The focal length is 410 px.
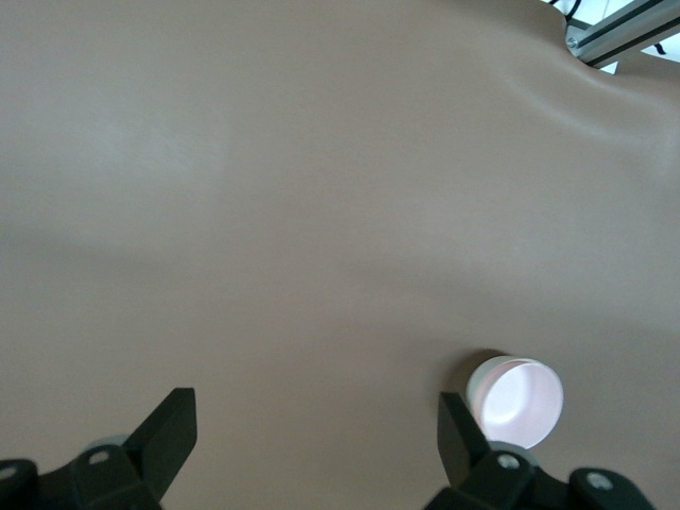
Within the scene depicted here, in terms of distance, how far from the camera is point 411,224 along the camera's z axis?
1.755ft

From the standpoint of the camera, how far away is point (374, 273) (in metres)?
0.536

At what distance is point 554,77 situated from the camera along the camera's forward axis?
0.534 meters

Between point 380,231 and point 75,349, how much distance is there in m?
0.406

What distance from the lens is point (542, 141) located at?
0.543 meters

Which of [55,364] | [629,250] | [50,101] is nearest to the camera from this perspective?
[50,101]

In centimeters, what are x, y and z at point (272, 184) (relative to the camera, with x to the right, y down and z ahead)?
(-8.8, -9.3, 51.0)

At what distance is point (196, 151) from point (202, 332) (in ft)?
0.733

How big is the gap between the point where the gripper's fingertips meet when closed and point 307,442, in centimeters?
42.6

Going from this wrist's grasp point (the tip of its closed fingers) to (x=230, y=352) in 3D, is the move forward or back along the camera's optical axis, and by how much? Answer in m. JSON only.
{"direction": "forward", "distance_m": 0.361}

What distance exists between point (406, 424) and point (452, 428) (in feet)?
1.533

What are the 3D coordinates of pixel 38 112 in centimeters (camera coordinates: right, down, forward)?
(-35.2, -17.0, 47.1)

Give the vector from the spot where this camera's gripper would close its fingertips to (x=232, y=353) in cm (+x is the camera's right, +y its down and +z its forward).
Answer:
(-13.2, 5.8, 36.1)

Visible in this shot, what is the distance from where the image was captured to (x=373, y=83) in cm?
51.0

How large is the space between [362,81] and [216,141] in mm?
195

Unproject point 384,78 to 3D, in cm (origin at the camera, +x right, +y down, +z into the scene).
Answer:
(5.1, -22.6, 51.1)

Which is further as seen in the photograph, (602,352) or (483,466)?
(602,352)

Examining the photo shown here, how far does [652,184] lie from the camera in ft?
1.861

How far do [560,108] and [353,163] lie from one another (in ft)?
0.939

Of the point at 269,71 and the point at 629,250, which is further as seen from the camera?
the point at 629,250

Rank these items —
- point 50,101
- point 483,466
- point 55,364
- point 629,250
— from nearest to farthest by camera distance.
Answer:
point 483,466 < point 50,101 < point 55,364 < point 629,250

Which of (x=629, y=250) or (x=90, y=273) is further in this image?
(x=629, y=250)

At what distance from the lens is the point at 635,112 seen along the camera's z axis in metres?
0.552

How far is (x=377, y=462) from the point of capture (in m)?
0.562

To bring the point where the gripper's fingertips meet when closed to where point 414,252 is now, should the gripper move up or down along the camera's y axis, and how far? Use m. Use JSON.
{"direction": "up", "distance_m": 0.072}

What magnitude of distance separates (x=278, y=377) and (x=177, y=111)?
35.3cm

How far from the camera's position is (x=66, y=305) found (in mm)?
496
